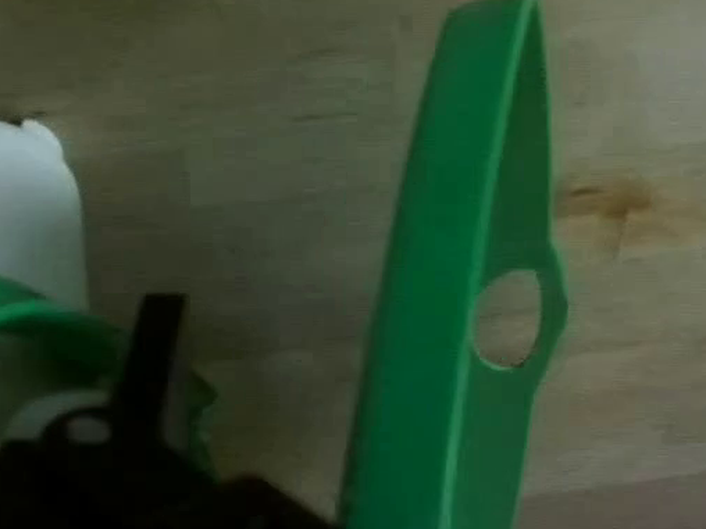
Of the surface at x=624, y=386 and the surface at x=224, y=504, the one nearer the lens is the surface at x=224, y=504.
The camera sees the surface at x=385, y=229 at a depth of 298 mm.
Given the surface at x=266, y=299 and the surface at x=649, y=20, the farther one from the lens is the surface at x=266, y=299.
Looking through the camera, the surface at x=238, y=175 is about 273 mm away.
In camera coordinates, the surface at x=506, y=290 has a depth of 328 mm.
